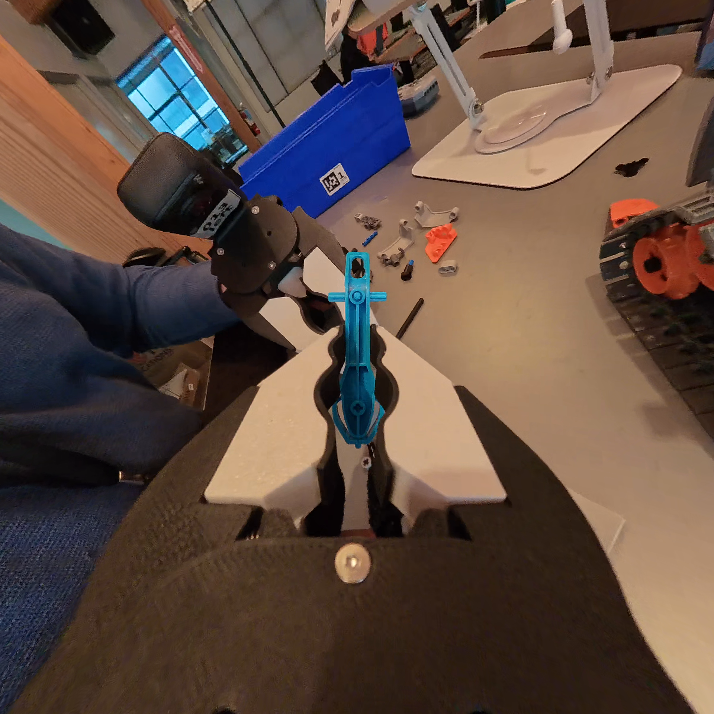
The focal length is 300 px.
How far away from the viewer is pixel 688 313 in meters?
0.149

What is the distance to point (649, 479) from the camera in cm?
12.9

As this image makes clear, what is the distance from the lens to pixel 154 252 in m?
0.623

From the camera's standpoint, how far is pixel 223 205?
0.637 feet

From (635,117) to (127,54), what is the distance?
6723 millimetres

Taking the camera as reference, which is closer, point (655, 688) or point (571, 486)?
point (655, 688)

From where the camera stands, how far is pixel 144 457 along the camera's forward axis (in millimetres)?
221

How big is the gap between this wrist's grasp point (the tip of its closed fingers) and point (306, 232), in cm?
10.6

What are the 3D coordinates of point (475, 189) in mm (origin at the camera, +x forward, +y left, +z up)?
(321, -127, 180)

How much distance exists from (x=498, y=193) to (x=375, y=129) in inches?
10.12

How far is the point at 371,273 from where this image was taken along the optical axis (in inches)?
12.80

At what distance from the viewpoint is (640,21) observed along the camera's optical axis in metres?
0.345

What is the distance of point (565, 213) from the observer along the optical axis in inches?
9.37

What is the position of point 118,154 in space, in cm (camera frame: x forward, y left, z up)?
(65.7, 52.3, 44.4)

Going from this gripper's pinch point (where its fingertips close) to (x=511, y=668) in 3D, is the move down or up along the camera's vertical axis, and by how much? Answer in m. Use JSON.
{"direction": "down", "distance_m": 0.056}

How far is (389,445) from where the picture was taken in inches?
2.94

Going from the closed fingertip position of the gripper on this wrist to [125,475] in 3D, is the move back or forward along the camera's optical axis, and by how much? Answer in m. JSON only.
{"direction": "forward", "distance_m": 0.051}

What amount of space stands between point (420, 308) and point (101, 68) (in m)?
6.715

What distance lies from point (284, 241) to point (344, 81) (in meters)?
5.454

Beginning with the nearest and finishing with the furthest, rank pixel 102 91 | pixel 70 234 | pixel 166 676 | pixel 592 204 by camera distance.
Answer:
1. pixel 166 676
2. pixel 592 204
3. pixel 70 234
4. pixel 102 91

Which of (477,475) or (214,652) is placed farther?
(477,475)

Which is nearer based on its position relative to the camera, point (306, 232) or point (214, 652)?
point (214, 652)

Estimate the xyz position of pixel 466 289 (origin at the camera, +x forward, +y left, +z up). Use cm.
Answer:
(24.5, -9.0, 5.5)

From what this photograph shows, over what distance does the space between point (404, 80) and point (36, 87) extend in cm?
510.0

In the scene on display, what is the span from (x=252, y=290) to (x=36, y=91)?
737mm

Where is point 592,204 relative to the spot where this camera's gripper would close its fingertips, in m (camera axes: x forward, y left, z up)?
(0.076, -0.180, 0.102)

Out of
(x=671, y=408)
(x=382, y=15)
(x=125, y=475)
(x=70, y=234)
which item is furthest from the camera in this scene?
(x=70, y=234)
